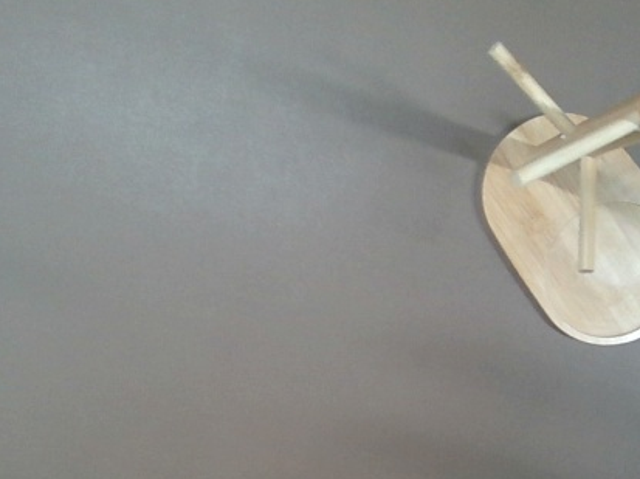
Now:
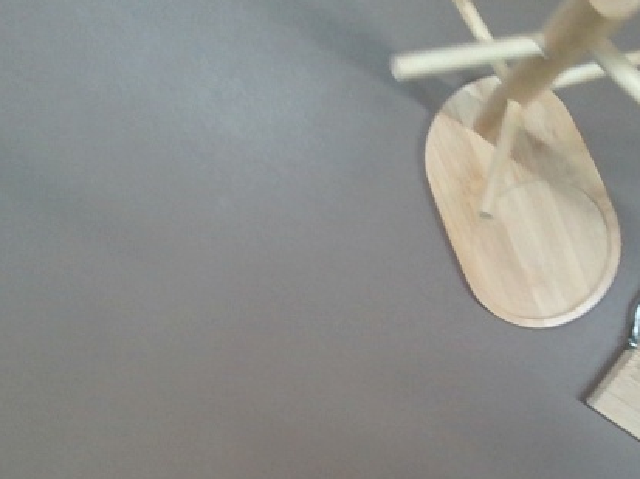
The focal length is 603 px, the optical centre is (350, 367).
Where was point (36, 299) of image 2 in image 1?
[136, 418]
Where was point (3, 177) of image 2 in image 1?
[84, 311]
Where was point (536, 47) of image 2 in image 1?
[633, 125]
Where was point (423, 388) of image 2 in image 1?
[522, 422]
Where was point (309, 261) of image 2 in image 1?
[389, 327]
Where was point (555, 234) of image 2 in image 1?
[622, 252]
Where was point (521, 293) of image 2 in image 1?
[600, 314]
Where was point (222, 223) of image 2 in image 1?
[300, 310]
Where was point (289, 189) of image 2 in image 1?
[357, 264]
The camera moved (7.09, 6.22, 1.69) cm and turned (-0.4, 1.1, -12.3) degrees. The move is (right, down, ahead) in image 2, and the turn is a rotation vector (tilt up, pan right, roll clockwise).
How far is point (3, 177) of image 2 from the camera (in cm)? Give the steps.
In image 1: (84, 311)
Lens distortion: small
Corrected for the turn = (84, 311) rotated by (0.4, -1.1, 12.3) degrees = (89, 249)
Disparity in x = 89 − 3 = 86 px
Pixels from centre = 89 − 350 = -261 px
Depth = (focal length × move right − pixels from centre × move ahead) / disparity = (603 × 7.09 − (-261) × 1.69) / 86 = (4275.27 − (-441.09)) / 86 = 4716.36 / 86 = 54.8 cm
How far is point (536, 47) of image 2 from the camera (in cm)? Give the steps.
In image 1: (633, 125)
Lens distortion: small
Corrected for the turn = (633, 125) rotated by (0.4, -1.1, 12.3) degrees = (665, 187)
Disparity in y = 187 − 47 = 140 px
Pixels from centre = 187 − 367 = -180 px
Depth = (focal length × move down − pixels from centre × move ahead) / disparity = (603 × 6.22 − (-180) × 1.69) / 140 = (3750.66 − (-304.2)) / 140 = 4054.86 / 140 = 29.0 cm
